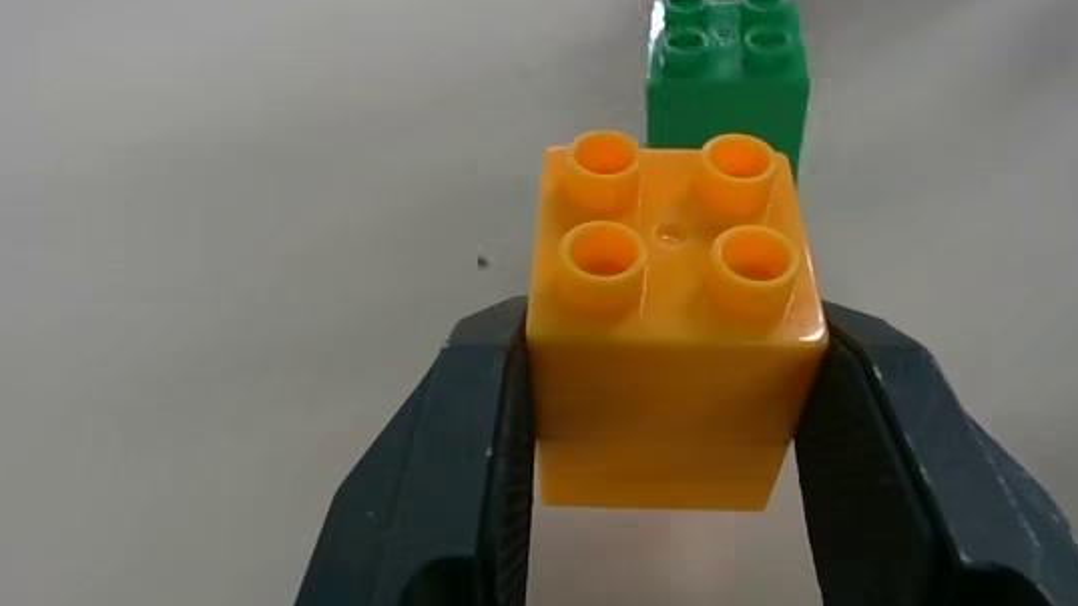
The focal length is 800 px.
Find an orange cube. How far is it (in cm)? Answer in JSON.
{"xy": [675, 322], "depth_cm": 8.6}
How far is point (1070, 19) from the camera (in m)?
0.236
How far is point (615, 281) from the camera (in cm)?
8.3
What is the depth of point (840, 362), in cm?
8.2
